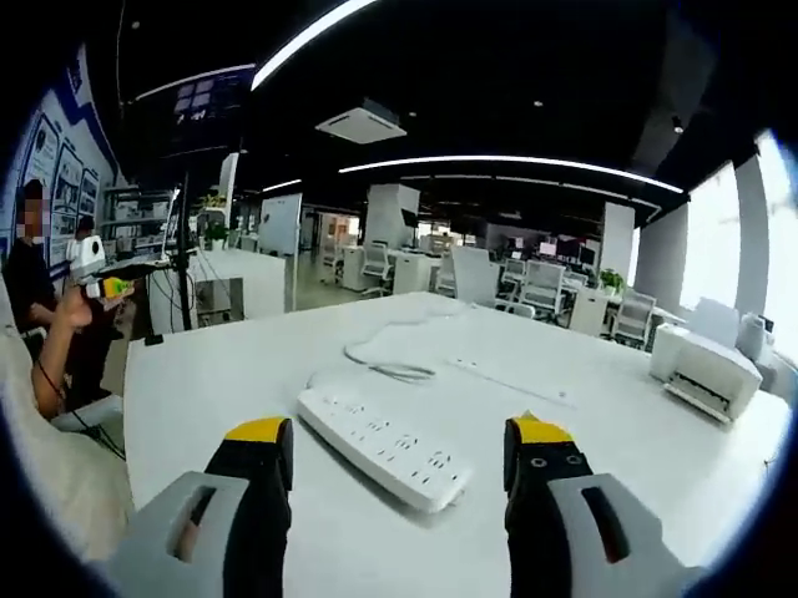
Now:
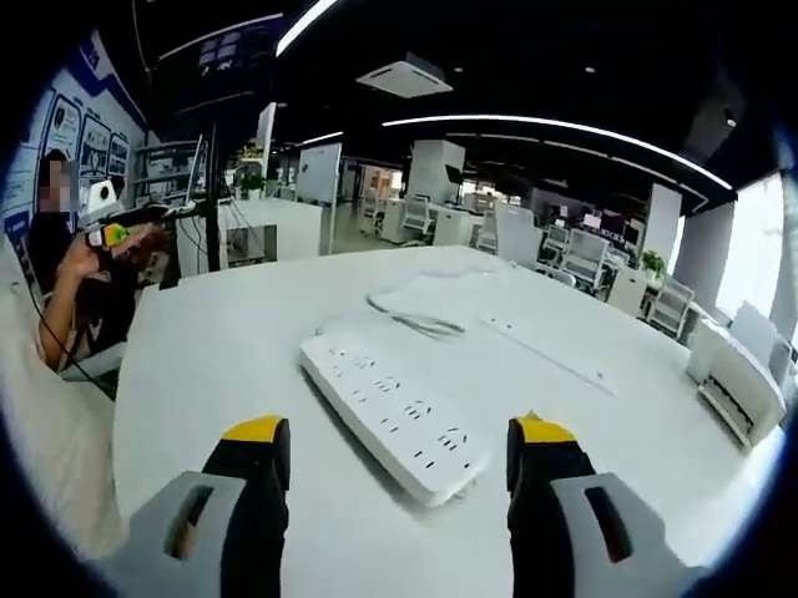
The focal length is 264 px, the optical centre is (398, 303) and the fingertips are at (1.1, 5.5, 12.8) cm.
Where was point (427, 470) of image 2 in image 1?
[423, 484]
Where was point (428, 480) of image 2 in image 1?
[426, 491]
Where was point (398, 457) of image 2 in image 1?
[399, 478]
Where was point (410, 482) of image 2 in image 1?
[410, 495]
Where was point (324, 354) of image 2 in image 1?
[320, 404]
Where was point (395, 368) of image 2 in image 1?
[381, 410]
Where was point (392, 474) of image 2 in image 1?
[392, 491]
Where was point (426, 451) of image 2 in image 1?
[421, 471]
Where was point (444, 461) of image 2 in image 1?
[436, 477]
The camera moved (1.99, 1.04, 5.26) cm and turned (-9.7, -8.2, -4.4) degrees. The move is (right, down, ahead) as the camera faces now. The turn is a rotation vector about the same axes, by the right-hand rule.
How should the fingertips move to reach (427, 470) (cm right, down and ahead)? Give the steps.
In image 1: (423, 484)
Lens distortion: too large to triangulate
Depth by eye: about 15.4 cm
Right of the camera: about 2.0 cm
Down from the camera: about 11.5 cm
From the fingertips = (right, down, depth) - fingertips = (2.0, 11.5, 15.4) - (1.1, 5.5, 12.8) = (0.9, 6.0, 2.6) cm
Would the fingertips close on that exact spot? no
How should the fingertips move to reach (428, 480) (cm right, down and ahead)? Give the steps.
In image 1: (426, 491)
Lens distortion: too large to triangulate
Depth by eye: about 14.7 cm
Right of the camera: about 2.0 cm
Down from the camera: about 11.9 cm
From the fingertips = (right, down, depth) - fingertips = (2.0, 11.9, 14.7) - (1.1, 5.5, 12.8) = (0.9, 6.4, 1.9) cm
Would the fingertips close on that exact spot? no
